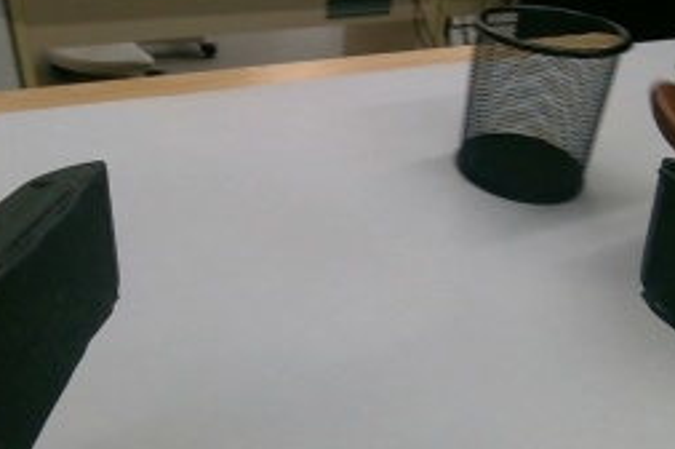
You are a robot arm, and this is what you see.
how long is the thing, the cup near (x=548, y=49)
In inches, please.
about 4.8 inches
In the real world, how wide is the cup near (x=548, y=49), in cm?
about 7.7 centimeters
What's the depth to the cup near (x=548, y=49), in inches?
about 11.9 inches
